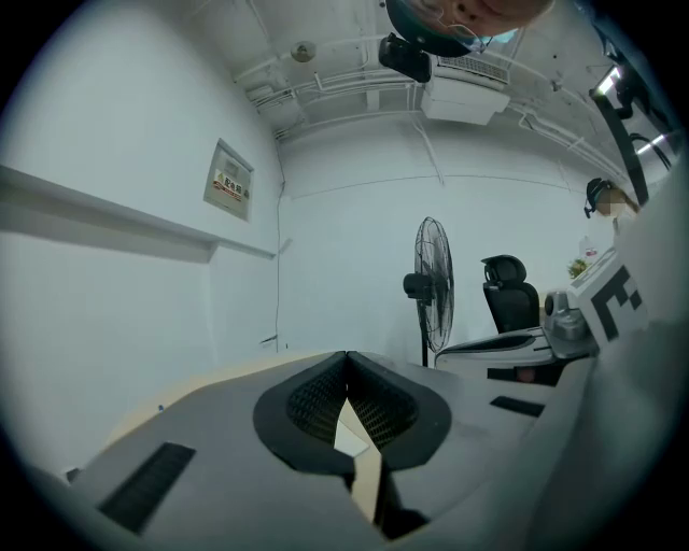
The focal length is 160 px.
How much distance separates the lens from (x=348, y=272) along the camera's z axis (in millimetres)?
1655

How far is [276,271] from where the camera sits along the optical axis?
169.4cm

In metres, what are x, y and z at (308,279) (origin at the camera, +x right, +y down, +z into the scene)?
(-0.379, 0.071, 1.708)

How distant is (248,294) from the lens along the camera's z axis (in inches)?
49.09

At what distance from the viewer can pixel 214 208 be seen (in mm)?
887

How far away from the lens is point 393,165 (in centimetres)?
164.4

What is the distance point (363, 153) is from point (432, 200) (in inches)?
39.13

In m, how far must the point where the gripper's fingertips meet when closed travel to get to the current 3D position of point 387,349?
1.68

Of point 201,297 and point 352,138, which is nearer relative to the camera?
point 201,297

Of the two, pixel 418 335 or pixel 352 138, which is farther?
pixel 352 138

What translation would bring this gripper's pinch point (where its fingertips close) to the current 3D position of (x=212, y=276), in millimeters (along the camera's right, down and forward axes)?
(-939, -29, 860)

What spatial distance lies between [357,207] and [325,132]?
1238 mm

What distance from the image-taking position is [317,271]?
5.578 ft

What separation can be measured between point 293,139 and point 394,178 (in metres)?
1.48

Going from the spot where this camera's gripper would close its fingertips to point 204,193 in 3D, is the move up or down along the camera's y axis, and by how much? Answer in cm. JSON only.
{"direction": "up", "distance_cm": 57.1}

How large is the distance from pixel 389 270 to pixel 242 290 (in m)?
1.35

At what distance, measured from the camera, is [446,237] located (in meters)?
1.08

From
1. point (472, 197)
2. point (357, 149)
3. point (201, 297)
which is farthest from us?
point (357, 149)

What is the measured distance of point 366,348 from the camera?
5.203 feet

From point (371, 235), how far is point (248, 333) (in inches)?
57.93

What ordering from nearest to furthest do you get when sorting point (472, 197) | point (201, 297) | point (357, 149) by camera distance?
point (201, 297)
point (472, 197)
point (357, 149)

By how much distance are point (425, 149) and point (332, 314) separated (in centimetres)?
226.0

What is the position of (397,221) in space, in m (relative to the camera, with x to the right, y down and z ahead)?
(0.564, -0.541, 1.612)

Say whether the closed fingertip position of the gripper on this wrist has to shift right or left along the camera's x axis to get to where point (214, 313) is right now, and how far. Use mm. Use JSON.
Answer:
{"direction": "left", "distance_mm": 921}

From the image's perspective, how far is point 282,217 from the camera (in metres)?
1.73

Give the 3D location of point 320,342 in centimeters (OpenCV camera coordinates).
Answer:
(-25.3, 75.3, 164.9)
